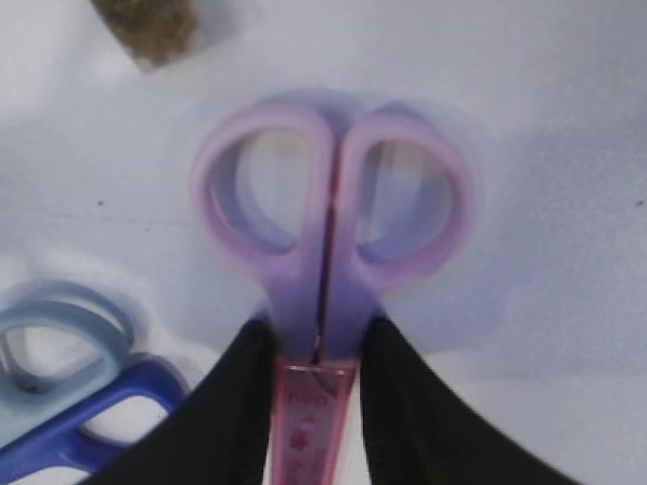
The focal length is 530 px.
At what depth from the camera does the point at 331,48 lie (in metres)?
0.089

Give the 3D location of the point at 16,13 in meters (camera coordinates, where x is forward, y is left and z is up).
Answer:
(0.088, 0.051, 0.038)

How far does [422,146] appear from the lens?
0.095 meters

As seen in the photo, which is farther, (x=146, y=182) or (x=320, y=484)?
(x=320, y=484)

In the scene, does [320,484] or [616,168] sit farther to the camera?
[320,484]

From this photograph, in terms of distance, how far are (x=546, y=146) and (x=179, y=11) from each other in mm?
66

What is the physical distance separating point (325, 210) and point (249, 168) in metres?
0.016

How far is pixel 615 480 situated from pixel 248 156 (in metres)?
0.119

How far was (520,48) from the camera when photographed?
88mm

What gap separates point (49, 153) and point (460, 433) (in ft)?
0.282

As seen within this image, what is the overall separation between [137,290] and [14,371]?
0.120 feet

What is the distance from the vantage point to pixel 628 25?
0.283ft

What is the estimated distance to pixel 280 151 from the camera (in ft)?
0.321

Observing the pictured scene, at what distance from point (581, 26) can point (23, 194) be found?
0.344ft

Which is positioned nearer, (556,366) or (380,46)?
(380,46)

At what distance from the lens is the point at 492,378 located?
0.120m

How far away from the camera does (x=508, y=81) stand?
91 millimetres

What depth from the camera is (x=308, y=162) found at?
9.8 centimetres

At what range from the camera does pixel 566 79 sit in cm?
9.0

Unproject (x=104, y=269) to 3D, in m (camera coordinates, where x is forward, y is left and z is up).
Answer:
(0.111, 0.045, -0.005)

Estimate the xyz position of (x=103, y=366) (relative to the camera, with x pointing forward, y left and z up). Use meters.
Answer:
(0.117, 0.048, -0.027)
